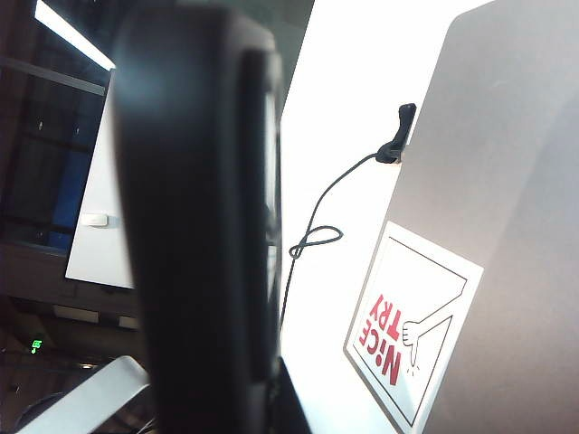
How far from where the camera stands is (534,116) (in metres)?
0.175

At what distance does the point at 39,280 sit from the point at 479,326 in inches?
145.22

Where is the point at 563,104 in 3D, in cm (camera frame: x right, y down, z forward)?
(10.6, -4.4, 16.3)

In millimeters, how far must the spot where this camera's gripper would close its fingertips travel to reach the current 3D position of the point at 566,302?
112

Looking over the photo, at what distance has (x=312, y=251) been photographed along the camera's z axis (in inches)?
17.53

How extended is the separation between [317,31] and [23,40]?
13.632 feet

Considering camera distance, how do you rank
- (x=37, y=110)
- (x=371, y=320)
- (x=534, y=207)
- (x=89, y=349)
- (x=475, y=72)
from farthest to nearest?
(x=89, y=349) > (x=37, y=110) > (x=371, y=320) > (x=475, y=72) > (x=534, y=207)

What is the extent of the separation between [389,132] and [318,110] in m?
0.233

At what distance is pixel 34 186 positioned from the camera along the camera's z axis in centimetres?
411.8

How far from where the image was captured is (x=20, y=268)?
3165 millimetres

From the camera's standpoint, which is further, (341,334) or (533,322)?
(341,334)

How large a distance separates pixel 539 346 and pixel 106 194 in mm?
2462

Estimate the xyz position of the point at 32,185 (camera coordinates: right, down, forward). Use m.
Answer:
(-2.611, -0.297, 4.111)

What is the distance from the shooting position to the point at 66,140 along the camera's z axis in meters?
4.114

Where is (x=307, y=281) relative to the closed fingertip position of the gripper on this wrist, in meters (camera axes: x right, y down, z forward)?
(0.022, 0.033, 0.343)

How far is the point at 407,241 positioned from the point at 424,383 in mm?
78

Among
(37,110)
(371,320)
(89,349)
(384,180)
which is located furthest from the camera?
(89,349)

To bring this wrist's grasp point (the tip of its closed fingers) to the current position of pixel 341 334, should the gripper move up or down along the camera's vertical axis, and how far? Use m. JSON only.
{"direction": "down", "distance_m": 0.059}

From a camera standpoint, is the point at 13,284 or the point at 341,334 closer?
the point at 341,334

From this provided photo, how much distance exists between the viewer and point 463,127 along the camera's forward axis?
219 millimetres

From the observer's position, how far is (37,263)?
10.485 feet

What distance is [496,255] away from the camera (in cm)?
17.6

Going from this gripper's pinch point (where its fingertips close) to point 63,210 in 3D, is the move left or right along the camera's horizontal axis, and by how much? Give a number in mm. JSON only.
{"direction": "left", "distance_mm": 2325}

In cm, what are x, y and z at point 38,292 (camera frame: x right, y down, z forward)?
(-199.4, 59.9, 321.6)

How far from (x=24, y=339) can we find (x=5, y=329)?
25.2 centimetres

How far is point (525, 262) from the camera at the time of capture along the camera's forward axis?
0.531 ft

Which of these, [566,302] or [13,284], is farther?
[13,284]
